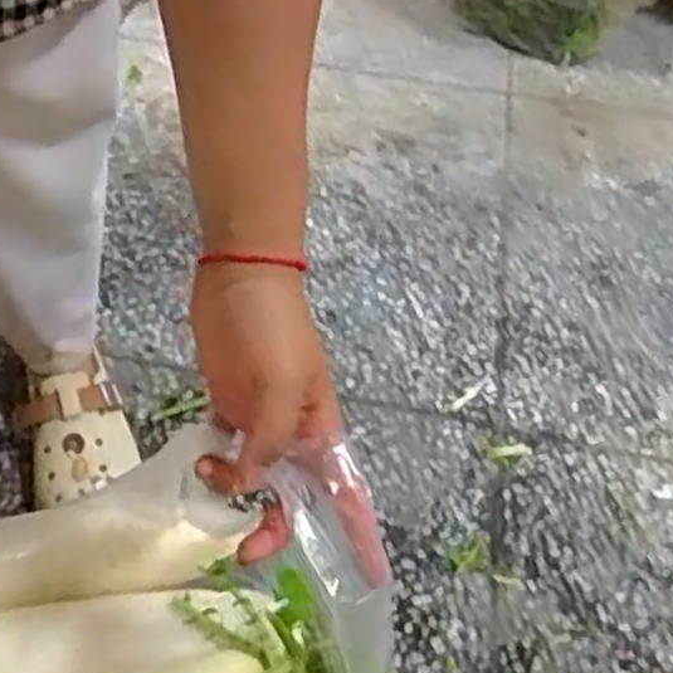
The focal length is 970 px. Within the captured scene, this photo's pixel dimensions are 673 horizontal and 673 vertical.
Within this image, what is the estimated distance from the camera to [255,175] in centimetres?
44.2

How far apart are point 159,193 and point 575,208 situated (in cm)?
52.8

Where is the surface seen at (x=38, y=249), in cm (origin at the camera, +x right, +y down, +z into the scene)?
(-24.0, -7.0, 74.8)

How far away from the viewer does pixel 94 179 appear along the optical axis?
0.739m

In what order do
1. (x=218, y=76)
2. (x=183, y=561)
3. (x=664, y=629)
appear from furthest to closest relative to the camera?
1. (x=664, y=629)
2. (x=183, y=561)
3. (x=218, y=76)

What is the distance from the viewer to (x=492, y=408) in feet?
3.484

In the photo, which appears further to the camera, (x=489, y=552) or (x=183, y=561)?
(x=489, y=552)

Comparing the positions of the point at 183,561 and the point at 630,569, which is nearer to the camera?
the point at 183,561

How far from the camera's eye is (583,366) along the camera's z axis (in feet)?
3.695

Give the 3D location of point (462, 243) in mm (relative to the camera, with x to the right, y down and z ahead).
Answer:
(148, -116, 1220)

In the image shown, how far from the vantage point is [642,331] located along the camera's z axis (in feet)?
3.834

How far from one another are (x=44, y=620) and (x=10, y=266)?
0.951 ft

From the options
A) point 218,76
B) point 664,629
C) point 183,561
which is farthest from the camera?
point 664,629

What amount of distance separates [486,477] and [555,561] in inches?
3.90

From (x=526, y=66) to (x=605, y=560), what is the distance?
2.535ft

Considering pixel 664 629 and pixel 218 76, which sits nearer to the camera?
pixel 218 76

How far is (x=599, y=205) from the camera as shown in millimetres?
1294

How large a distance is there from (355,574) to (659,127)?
42.73 inches

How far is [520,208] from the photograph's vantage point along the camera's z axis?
1.268m

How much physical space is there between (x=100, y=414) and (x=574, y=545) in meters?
0.466

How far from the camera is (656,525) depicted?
1013mm

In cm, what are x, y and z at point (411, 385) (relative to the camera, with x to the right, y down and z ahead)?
(7.6, 5.1, 107.4)

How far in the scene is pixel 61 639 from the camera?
605mm
